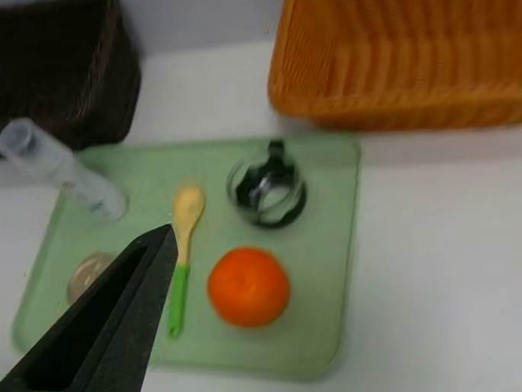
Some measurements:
Input: How wide is the orange, so I know how far to open the claw? I need it in centimetres. Roughly is fine. Format: JSON
Output: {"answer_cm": 7}
Input: How far from the orange-tan wicker basket at <403, 55> is the white bottle at <29, 147>? I need it in centimetres. Roughly is fine. Format: JSON
Output: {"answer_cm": 40}
